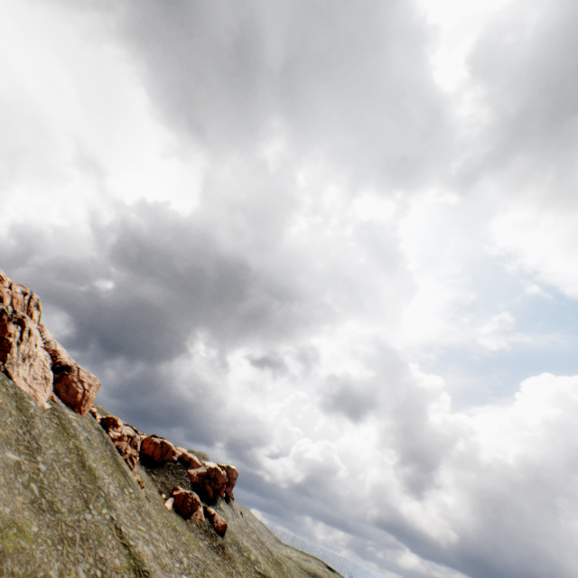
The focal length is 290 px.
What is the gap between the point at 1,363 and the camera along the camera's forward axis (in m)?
34.5

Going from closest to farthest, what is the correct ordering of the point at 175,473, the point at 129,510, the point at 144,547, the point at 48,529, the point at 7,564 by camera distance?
the point at 7,564 < the point at 48,529 < the point at 144,547 < the point at 129,510 < the point at 175,473

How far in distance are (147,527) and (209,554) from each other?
701 inches

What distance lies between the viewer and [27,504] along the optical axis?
2419 cm

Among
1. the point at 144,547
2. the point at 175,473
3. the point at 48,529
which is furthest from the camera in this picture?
the point at 175,473

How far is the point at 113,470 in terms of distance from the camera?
40406 millimetres

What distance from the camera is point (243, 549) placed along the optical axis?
58.7 metres

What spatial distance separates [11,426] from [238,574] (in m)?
45.4

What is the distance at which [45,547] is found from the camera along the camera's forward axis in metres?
22.5

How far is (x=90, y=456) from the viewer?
124ft

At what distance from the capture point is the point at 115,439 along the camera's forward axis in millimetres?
52188

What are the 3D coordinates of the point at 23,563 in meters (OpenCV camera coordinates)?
(-18.22, 18.78, 19.80)

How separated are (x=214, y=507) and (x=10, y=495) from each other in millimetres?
51308

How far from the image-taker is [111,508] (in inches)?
1303

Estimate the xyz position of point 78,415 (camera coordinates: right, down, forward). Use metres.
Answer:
(-32.15, 19.35, 44.06)

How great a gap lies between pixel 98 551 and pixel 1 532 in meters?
11.0

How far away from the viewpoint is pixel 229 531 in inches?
2352

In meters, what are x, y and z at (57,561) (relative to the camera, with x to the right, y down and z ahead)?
(-18.10, 21.27, 22.58)

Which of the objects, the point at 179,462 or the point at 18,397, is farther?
the point at 179,462

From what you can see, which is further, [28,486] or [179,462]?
[179,462]

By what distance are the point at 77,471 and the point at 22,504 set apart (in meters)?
10.0

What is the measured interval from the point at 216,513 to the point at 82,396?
35.8 metres

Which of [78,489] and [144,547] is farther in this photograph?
[144,547]
